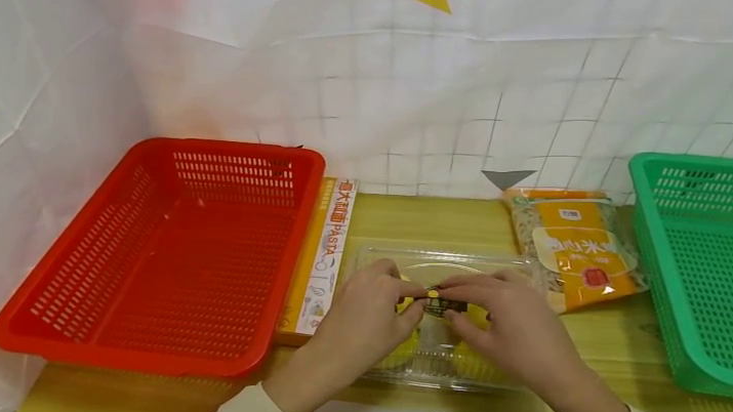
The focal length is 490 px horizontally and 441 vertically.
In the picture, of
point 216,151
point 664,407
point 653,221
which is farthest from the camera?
point 216,151

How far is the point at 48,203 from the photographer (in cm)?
49.7

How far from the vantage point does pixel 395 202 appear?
0.739 metres

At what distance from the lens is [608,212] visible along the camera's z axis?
0.682 metres

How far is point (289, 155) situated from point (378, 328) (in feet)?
1.110

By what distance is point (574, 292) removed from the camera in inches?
22.92

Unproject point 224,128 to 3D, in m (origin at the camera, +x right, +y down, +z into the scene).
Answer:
(-0.194, -0.117, 0.659)

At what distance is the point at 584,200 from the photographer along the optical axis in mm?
697

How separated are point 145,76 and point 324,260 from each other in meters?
0.333

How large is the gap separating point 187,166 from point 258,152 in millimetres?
108

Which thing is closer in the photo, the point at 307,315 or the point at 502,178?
the point at 307,315

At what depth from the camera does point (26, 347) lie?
0.434 meters

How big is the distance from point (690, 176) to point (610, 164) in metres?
0.101

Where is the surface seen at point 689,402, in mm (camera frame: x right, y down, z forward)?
(334, 224, 503)

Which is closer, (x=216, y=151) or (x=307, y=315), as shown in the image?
(x=307, y=315)

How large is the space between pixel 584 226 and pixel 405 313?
33.3 cm

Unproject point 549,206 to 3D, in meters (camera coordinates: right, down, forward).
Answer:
(0.253, 0.001, 0.679)

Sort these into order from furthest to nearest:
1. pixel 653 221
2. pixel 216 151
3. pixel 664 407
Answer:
pixel 216 151
pixel 653 221
pixel 664 407

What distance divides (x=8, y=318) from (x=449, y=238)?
0.510 meters

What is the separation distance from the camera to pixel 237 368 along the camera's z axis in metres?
0.431

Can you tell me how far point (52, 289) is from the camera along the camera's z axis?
50.6 centimetres

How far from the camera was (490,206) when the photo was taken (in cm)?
72.5

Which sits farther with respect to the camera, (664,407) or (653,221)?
(653,221)
